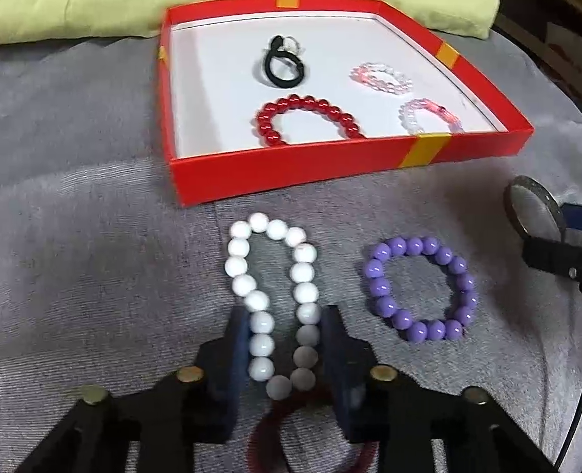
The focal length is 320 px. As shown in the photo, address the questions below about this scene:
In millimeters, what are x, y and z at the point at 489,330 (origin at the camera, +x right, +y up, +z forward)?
(99, -46, 128)

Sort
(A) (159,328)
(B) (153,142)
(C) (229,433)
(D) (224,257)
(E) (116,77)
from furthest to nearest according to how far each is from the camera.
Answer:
(E) (116,77) > (B) (153,142) > (D) (224,257) > (A) (159,328) > (C) (229,433)

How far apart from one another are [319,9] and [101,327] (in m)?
0.379

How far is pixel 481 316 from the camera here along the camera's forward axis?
0.132 m

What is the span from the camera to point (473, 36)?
1.286 ft

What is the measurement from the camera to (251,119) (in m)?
0.182

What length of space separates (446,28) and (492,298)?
17.16 inches

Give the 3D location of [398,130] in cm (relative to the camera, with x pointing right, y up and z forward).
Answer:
(7.2, 7.0, 19.2)

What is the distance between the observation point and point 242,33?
259 mm

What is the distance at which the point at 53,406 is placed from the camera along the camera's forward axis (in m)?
0.089

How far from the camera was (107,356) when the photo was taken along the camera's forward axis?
4.21 inches

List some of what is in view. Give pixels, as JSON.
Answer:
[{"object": "white bead bracelet", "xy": [276, 292]}, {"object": "purple bead bracelet", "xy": [420, 287]}, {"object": "dark red hair tie", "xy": [308, 452]}]

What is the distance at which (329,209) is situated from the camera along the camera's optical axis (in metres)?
0.157

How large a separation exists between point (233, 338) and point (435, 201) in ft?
0.442

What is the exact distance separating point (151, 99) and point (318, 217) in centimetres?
15.6

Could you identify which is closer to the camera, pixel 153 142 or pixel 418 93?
pixel 153 142

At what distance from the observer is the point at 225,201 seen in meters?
0.156

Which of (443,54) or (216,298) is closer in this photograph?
(216,298)
